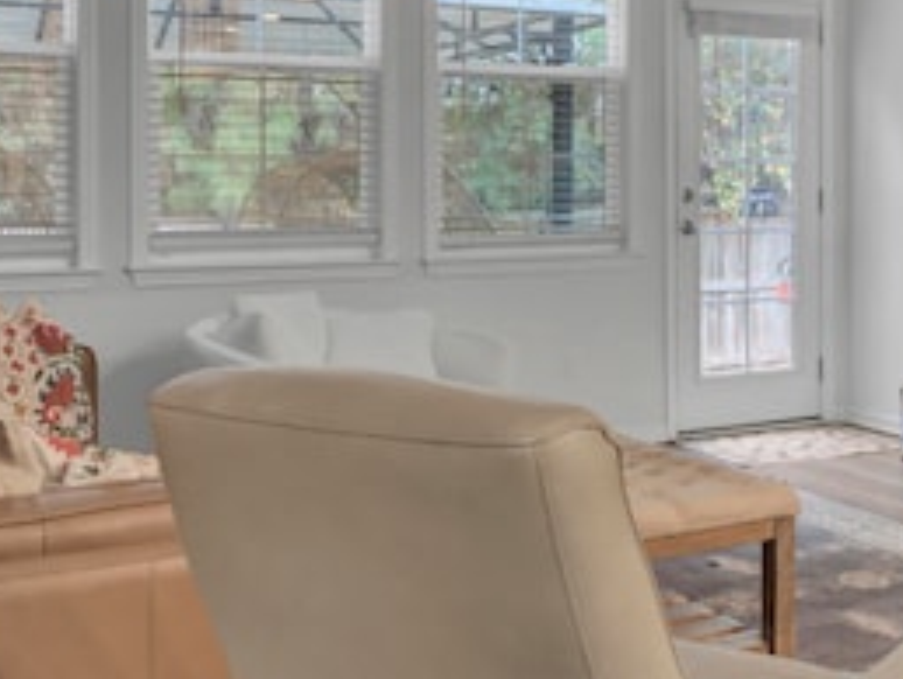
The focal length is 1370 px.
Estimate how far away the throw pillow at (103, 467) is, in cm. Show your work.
Edges: (62, 470), (160, 470)
True size ≈ 17.7 cm
Apparent size = 160 − 62 = 98 px
Distance = focal length × true size / apparent size = 1370 × 17.7 / 98 = 247.4 cm
